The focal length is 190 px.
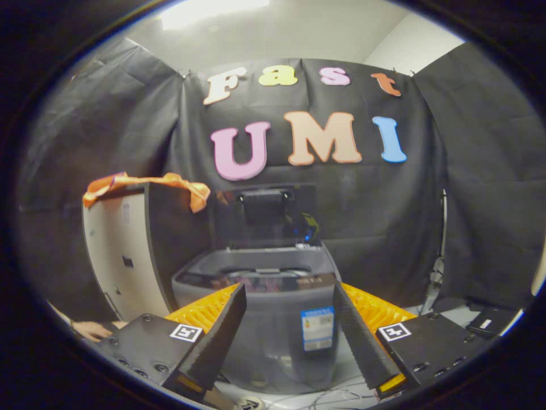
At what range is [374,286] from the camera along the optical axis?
72.2 cm

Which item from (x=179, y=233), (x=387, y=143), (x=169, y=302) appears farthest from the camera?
(x=387, y=143)

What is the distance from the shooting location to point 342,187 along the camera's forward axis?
74.3cm

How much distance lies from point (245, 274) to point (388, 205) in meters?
0.688

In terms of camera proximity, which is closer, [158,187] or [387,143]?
[158,187]

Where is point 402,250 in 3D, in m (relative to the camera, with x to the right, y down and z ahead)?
(0.614, 0.246, 0.712)

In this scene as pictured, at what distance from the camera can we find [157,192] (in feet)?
1.114

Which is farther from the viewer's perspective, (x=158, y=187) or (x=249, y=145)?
(x=249, y=145)

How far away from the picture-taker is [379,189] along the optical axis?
72.9 centimetres

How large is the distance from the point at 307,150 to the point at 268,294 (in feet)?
2.120

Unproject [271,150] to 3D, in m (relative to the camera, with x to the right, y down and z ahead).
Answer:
(-0.010, -0.269, 0.776)

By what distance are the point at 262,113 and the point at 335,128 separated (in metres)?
0.351

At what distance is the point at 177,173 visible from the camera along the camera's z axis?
85.4 cm

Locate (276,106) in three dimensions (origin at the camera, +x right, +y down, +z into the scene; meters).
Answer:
(0.003, -0.547, 0.792)

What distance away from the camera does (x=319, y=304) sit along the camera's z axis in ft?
0.976

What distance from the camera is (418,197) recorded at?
71.1 centimetres

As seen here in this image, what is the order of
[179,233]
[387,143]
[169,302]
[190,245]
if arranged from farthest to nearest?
[387,143] > [190,245] > [179,233] > [169,302]

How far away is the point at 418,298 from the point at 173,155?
5.395ft

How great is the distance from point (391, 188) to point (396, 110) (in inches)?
21.52

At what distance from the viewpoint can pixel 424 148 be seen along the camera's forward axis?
712mm

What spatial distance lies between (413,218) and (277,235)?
662 mm

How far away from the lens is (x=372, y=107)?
74.5 cm

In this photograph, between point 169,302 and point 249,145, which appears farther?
point 249,145
